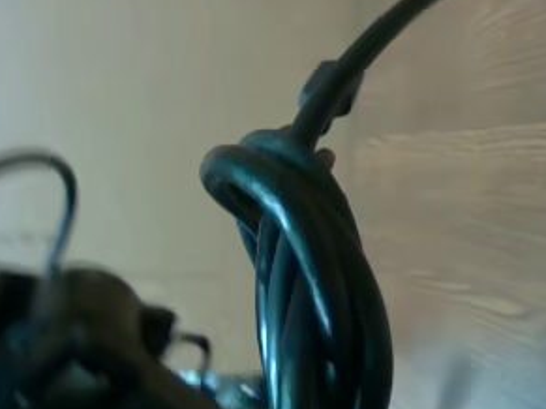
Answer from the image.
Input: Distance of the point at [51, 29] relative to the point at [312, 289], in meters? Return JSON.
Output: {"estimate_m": 0.863}
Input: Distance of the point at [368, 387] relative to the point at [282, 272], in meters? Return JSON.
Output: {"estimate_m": 0.020}
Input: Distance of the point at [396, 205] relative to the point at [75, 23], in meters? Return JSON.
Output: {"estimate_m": 0.495}
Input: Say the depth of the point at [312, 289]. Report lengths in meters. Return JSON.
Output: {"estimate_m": 0.083}
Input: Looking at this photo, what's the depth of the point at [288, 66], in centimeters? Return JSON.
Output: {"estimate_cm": 92.9}
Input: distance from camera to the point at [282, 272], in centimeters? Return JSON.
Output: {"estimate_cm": 8.6}
